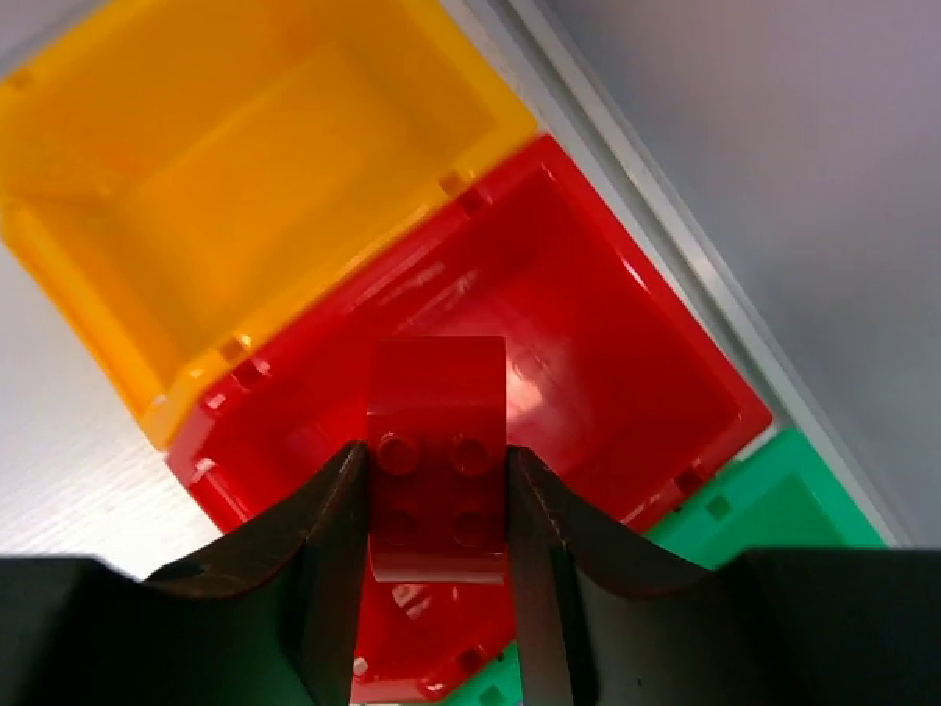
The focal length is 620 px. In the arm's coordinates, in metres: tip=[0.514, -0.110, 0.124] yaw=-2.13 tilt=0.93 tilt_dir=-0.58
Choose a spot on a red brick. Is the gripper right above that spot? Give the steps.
Red brick: pixel (437, 424)
Where the gripper would land: (436, 458)
Gap right in the picture ≈ 0.001 m
Gap up in the picture ≈ 0.009 m
Picture right, in the arm's axes = (cos(yaw), sin(yaw)) = (cos(-2.13), sin(-2.13)) = (-0.531, -0.848)
Picture up, in the arm's axes = (-sin(yaw), cos(yaw)) = (0.848, -0.531)
Move = gap right × picture right + gap up × picture up = 0.001 × (-0.531, -0.848) + 0.009 × (0.848, -0.531) = (0.007, -0.006) m
New position = tip + move = (0.514, -0.110) + (0.007, -0.006) = (0.521, -0.116) m
Length of the move = √(0.007² + (-0.006)²) = 0.009 m
Lined up (within 0.02 m)? 0.009 < 0.02, so yes
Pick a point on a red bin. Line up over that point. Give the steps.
Red bin: pixel (617, 364)
Where the gripper would land: (436, 458)
Gap right in the picture ≈ 0.075 m
Gap up in the picture ≈ 0.031 m
Picture right, in the arm's axes = (cos(yaw), sin(yaw)) = (cos(-2.13), sin(-2.13)) = (-0.531, -0.848)
Picture up, in the arm's axes = (-sin(yaw), cos(yaw)) = (0.848, -0.531)
Move = gap right × picture right + gap up × picture up = 0.075 × (-0.531, -0.848) + 0.031 × (0.848, -0.531) = (-0.014, -0.080) m
New position = tip + move = (0.514, -0.110) + (-0.014, -0.080) = (0.500, -0.190) m
Length of the move = √((-0.014)² + (-0.080)²) = 0.081 m
Lined up before the move (within 0.02 m)? 0.081 ≥ 0.02, so no
